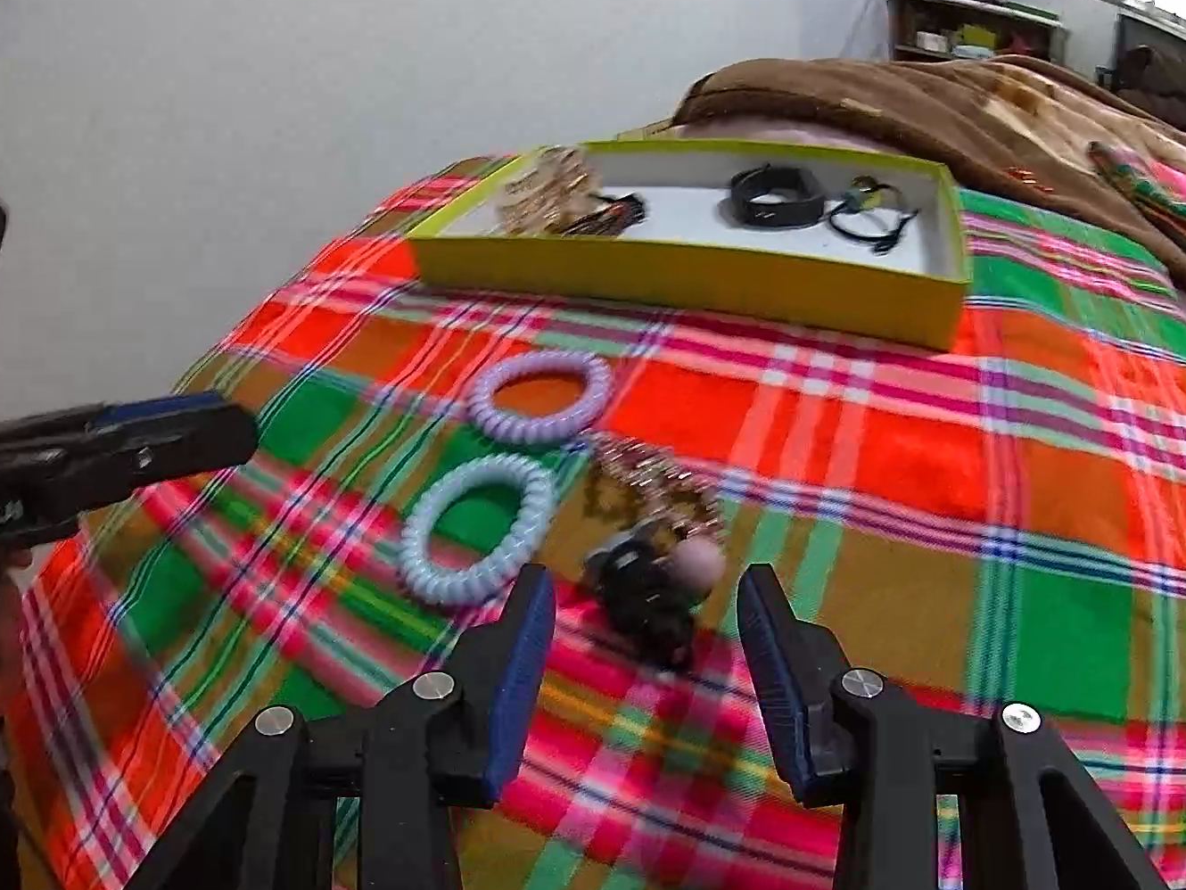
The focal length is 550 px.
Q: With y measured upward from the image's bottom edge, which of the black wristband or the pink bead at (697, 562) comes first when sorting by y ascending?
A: the pink bead
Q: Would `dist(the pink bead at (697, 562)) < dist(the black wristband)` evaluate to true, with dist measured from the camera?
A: yes
